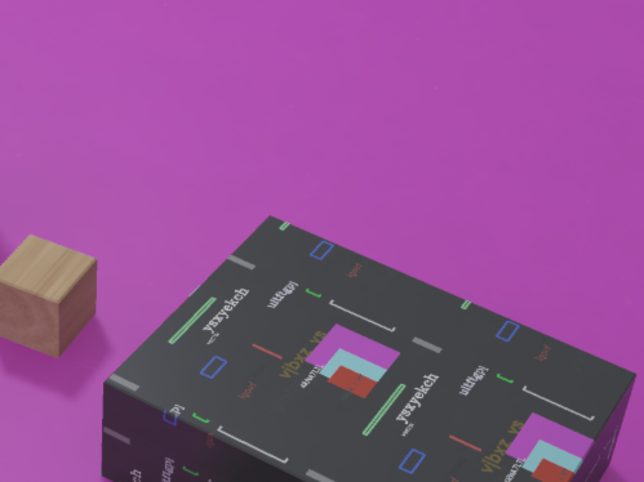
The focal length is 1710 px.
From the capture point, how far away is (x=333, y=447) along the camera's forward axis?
2.353 ft

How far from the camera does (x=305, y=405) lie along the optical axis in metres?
0.735

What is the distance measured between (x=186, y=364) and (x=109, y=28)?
1.202 ft

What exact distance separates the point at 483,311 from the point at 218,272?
0.124 m

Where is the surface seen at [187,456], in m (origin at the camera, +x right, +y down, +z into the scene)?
(-0.057, 0.092, 0.732)

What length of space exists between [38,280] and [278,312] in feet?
0.397

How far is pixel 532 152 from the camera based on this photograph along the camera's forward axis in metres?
0.998

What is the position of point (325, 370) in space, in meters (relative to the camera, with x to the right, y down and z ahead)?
(0.002, 0.057, 0.752)

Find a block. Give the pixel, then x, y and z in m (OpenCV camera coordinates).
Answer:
(43, 295), at (-0.132, 0.026, 0.805)

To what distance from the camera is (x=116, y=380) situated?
73.4 centimetres

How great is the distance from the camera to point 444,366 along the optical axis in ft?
2.500

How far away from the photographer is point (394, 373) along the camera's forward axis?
29.75 inches

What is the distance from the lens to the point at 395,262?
90.9 centimetres

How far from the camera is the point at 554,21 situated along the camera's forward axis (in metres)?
1.113

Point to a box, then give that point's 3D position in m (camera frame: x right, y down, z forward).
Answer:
(356, 409), at (0.015, 0.072, 0.736)

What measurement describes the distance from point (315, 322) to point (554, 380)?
0.360ft
